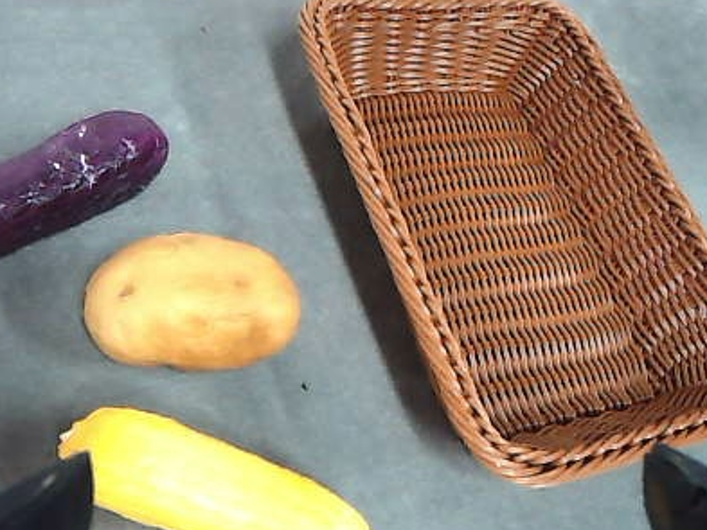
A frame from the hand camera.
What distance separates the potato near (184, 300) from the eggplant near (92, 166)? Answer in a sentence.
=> The straight-line distance between the potato near (184, 300) and the eggplant near (92, 166) is 9.1 centimetres.
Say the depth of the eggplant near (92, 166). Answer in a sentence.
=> In this image, the depth of the eggplant near (92, 166) is roughly 38.3 centimetres.
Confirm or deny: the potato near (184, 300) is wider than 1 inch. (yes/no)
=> yes
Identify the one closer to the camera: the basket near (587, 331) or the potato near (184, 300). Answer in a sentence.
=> In the comparison between the basket near (587, 331) and the potato near (184, 300), the closer to the camera is the potato.
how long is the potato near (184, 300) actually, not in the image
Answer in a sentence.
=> Measured end to end, the potato near (184, 300) is approximately 9.2 centimetres.
